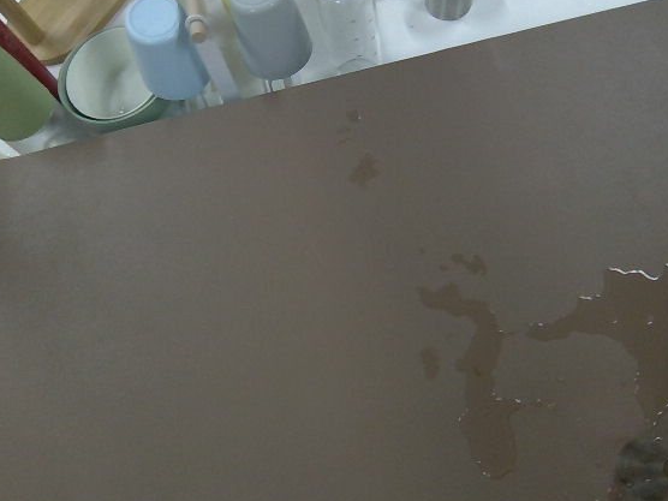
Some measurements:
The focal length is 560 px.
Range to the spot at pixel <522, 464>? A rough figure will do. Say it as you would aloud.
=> Forty centimetres.
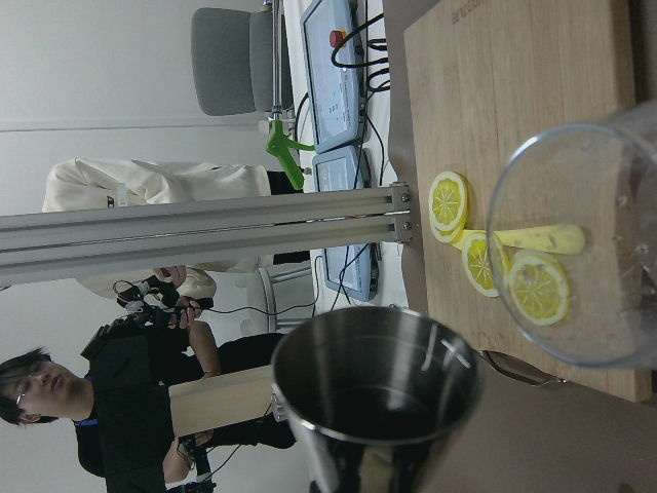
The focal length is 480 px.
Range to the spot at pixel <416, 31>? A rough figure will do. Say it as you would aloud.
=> Forty-eight centimetres.
